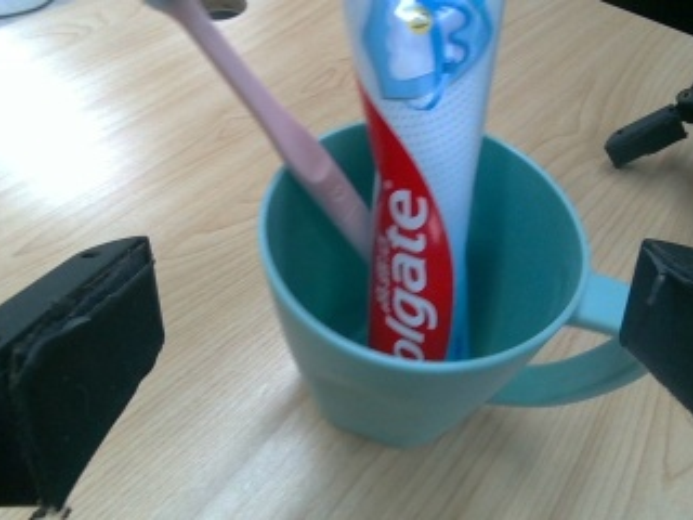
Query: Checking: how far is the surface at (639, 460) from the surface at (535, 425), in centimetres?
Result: 4.3 cm.
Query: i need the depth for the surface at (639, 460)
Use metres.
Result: 0.187 m.
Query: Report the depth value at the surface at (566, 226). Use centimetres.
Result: 13.2 cm.
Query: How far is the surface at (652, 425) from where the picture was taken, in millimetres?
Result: 195 mm.
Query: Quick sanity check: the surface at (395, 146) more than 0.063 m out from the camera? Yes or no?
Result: Yes.
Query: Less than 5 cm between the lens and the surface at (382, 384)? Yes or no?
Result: No.
